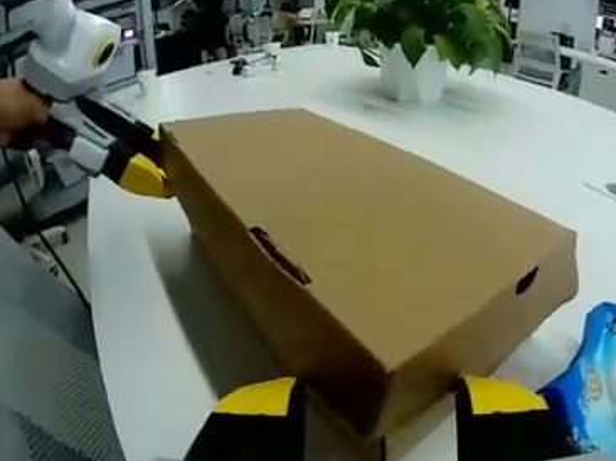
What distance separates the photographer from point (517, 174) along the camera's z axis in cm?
40.2

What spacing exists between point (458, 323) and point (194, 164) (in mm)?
174

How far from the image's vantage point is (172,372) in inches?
8.81

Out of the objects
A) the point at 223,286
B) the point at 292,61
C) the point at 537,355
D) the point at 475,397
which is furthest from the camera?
the point at 292,61

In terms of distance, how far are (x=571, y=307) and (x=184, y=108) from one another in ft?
2.841

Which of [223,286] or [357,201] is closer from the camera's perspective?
[357,201]

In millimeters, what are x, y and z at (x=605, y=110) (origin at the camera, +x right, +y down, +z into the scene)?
(794, -339, 674)

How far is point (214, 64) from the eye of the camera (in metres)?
1.453

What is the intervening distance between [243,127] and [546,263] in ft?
0.787

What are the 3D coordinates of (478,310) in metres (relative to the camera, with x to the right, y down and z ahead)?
(0.056, 0.027, 0.105)

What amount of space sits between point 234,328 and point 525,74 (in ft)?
11.514

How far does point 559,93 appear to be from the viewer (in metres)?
0.802

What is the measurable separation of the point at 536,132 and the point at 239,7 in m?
6.397

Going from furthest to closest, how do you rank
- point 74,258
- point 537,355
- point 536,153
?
point 74,258 > point 536,153 > point 537,355

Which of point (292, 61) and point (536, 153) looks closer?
point (536, 153)

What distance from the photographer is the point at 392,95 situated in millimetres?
706

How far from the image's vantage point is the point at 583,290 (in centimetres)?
23.0

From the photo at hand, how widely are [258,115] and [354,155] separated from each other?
0.424 feet

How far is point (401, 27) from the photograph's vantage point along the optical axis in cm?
55.2

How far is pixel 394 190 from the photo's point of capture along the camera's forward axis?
179 millimetres

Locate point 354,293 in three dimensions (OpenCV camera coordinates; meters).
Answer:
(0.015, 0.021, 0.114)

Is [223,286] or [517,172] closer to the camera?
[223,286]

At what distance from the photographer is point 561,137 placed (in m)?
0.508
